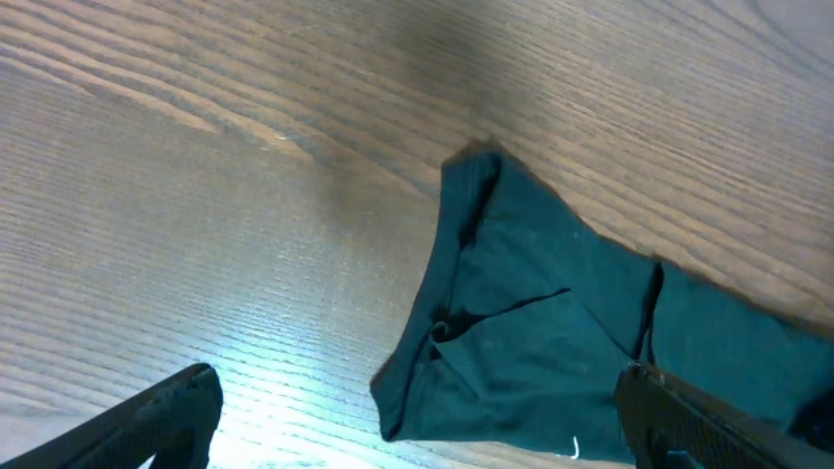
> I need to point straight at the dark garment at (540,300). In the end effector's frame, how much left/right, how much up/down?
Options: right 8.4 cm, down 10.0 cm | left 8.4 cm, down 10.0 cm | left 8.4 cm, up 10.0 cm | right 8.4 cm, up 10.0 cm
right 8.4 cm, down 10.0 cm
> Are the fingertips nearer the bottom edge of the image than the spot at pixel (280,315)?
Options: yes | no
yes
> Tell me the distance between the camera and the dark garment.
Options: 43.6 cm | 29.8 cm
29.8 cm
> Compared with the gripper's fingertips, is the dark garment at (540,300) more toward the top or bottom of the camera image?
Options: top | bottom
top
